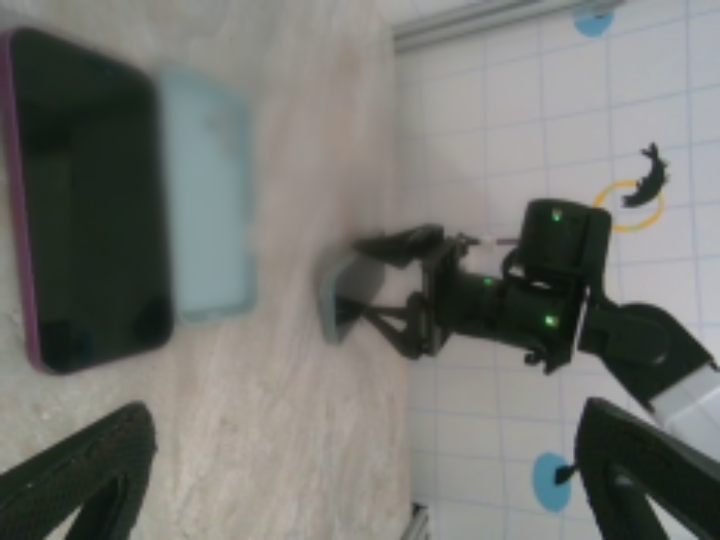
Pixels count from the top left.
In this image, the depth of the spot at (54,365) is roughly 0.186 m.
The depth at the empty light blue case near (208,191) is 0.283 m.
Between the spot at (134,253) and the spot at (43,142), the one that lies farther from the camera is the spot at (134,253).
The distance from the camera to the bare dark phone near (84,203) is 0.199 m.
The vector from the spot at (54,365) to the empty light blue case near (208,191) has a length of 0.138 m.
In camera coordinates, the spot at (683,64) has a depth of 0.551 m.
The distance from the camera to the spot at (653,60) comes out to 0.563 m.
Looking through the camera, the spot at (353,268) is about 0.443 m away.
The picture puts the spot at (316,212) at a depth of 0.411 m.
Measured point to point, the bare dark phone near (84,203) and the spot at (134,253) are 0.034 m apart.
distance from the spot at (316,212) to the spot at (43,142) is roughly 0.246 m
